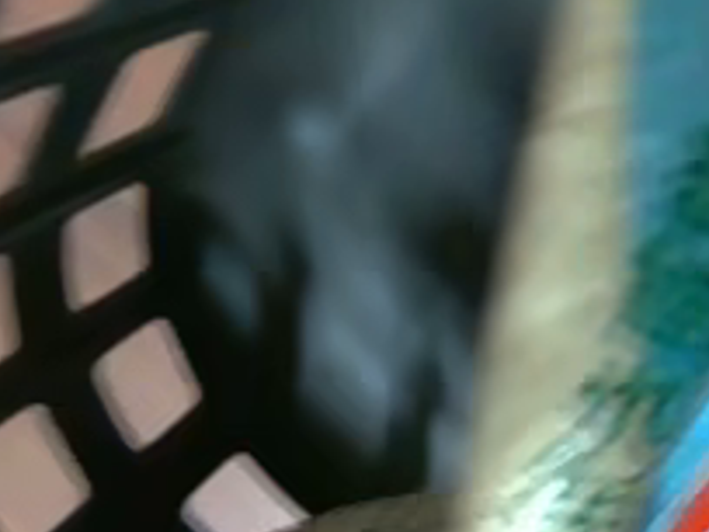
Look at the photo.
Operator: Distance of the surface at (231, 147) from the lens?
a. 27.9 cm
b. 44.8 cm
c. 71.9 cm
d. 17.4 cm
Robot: d
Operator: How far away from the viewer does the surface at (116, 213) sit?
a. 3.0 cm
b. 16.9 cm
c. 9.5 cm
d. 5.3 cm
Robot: b
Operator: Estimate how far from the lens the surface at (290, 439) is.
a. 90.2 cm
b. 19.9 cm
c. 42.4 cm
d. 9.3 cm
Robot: b
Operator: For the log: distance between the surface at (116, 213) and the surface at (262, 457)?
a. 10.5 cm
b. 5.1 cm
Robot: b
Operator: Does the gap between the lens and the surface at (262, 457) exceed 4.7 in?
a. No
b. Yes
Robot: b
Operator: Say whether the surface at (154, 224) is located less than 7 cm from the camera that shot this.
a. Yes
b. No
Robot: b
